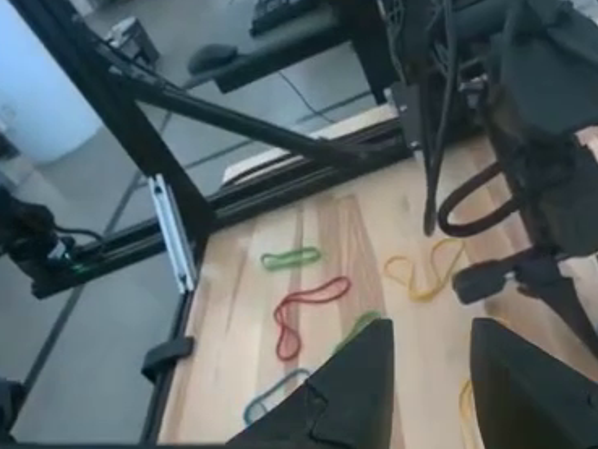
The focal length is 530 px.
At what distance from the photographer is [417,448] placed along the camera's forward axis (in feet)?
1.203

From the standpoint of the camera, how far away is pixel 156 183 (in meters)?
0.695

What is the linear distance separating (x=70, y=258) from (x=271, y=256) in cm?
34.8

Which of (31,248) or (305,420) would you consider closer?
(305,420)

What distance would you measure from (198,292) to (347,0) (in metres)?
0.651

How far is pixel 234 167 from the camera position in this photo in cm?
87.8

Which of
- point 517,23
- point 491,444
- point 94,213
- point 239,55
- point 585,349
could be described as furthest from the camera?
point 94,213

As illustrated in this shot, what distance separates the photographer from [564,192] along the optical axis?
1.013 feet

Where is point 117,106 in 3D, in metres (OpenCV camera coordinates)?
(-0.205, -0.135, 0.650)

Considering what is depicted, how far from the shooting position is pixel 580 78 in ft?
0.865

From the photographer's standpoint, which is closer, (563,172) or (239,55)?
(563,172)

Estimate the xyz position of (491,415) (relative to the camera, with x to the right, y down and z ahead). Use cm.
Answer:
(3.3, 3.3, 8.5)

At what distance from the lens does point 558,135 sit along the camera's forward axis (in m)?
0.264

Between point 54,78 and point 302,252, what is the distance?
13.523 ft

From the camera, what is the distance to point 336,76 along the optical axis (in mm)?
2984

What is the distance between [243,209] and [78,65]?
0.824ft

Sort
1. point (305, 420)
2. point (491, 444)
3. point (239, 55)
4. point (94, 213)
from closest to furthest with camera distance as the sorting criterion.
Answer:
point (305, 420) → point (491, 444) → point (239, 55) → point (94, 213)

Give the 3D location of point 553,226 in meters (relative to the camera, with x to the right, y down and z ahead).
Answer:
(0.161, 0.001, 0.313)

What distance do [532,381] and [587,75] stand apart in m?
0.249

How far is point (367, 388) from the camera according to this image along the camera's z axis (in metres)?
0.072

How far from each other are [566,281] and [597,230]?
5.0cm

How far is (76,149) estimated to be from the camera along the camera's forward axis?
14.656 ft

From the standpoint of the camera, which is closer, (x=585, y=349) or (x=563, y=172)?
(x=563, y=172)
